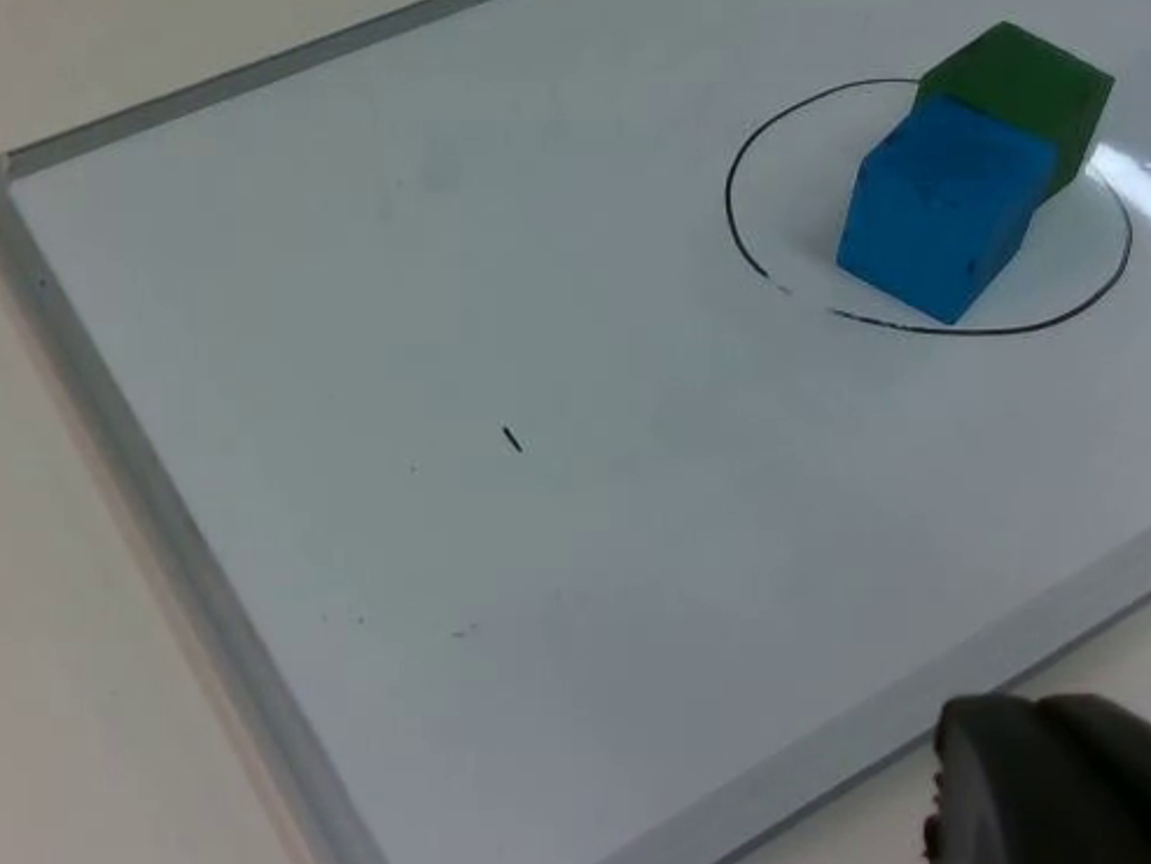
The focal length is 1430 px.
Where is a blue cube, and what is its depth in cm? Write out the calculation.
Pixel: (951, 192)
Edge pixels: (894, 295), (987, 117)
Span in pixels = √((987 − 894)² + (295 − 117)²) = 201 px
True span ≈ 6.7 cm
Distance from the camera = focal length × true span / span in pixels = 1430 × 6.7 / 201 = 47.7 cm
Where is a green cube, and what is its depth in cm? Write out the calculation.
Pixel: (1007, 75)
Edge pixels: (961, 52), (1089, 143)
Span in pixels = √((1089 − 961)² + (143 − 52)²) = 157 px
True span ≈ 5.5 cm
Distance from the camera = focal length × true span / span in pixels = 1430 × 5.5 / 157 = 50.1 cm
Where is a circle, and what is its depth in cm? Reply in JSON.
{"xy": [790, 180], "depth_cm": 56.0}
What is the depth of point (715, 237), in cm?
54.1
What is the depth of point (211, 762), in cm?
41.1
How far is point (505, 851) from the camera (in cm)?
39.1
